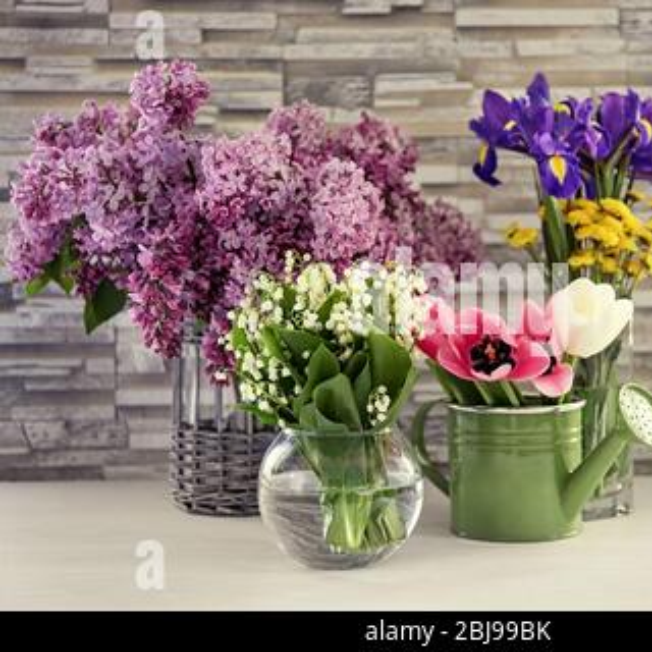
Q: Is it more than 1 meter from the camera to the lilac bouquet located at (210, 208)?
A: yes
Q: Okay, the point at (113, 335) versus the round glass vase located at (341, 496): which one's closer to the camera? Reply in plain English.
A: The round glass vase located at (341, 496) is closest.
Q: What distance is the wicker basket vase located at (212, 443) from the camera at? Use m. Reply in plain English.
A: I'd say 1.91 meters.
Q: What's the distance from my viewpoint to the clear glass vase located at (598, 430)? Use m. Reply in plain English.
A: About 1.90 meters.
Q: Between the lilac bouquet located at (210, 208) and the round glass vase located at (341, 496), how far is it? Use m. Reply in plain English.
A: Looks like 0.28 meters.
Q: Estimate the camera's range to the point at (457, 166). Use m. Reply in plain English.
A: Around 2.08 meters.
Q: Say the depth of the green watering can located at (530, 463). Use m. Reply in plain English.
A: Close to 1.81 meters.
